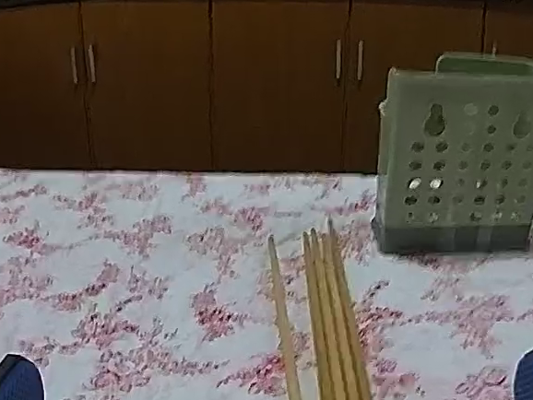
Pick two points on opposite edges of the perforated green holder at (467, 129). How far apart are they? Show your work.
True size ≈ 15.8 cm
Edge pixels: (464, 250), (475, 54)
Apparent size = √((475 − 464)² + (250 − 54)²) = 196 px
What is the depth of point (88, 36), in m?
1.55
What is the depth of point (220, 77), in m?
1.59
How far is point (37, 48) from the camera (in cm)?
156.7
